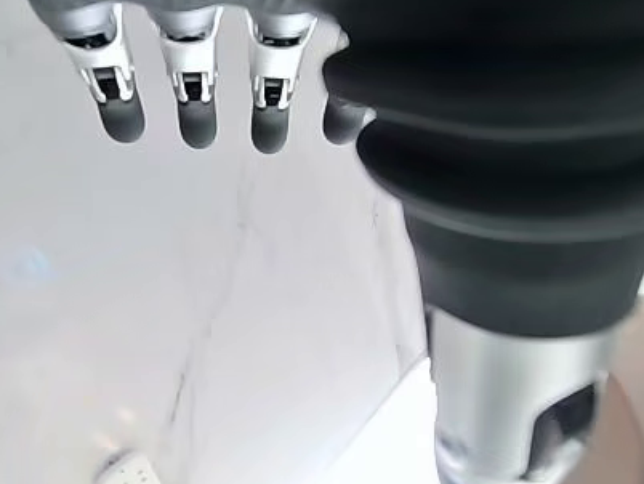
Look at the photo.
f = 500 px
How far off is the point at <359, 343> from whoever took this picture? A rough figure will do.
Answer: About 98 cm.
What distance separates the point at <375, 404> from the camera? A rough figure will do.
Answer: 99 cm, roughly.
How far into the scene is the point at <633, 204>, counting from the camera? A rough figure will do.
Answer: Somewhere near 6 cm.
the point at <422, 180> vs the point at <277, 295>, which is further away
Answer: The point at <277, 295>, it's more distant.
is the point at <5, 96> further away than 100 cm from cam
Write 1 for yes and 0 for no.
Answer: 0
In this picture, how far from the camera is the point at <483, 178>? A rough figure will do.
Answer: Somewhere near 6 cm.
